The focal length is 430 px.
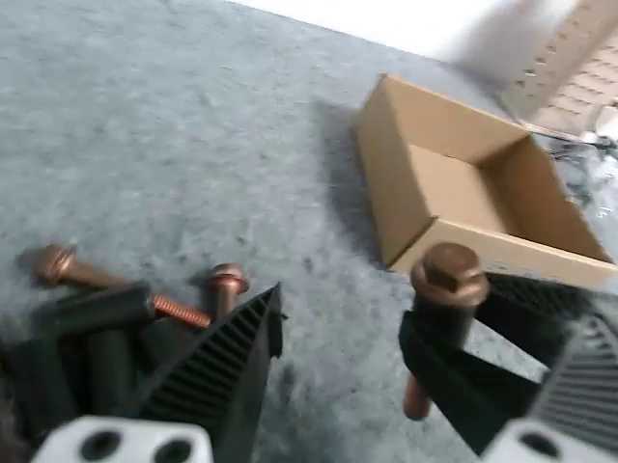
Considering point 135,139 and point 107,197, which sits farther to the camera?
point 135,139

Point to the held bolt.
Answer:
[446,275]

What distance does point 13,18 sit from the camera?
0.251 m

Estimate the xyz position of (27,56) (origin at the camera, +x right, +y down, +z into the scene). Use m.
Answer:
(-0.155, -0.097, 0.239)

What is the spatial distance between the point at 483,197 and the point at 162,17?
27.4 centimetres

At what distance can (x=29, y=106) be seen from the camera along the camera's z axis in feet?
0.719

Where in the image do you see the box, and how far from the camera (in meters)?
(454, 184), 0.335 meters

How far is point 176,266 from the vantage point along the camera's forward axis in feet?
0.654

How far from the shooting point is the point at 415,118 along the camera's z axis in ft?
1.107

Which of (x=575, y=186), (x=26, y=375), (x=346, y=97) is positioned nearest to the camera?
(x=26, y=375)

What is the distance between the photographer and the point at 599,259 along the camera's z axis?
0.906 ft

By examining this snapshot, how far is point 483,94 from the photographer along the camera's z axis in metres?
0.482

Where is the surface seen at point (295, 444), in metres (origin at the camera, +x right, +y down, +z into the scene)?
(-0.005, 0.085, 0.175)

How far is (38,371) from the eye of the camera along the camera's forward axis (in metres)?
0.143

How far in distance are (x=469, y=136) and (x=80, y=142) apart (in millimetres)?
280

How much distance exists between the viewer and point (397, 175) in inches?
9.97

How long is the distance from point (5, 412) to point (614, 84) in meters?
0.604

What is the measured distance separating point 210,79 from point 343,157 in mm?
103

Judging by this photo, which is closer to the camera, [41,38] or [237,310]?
[237,310]
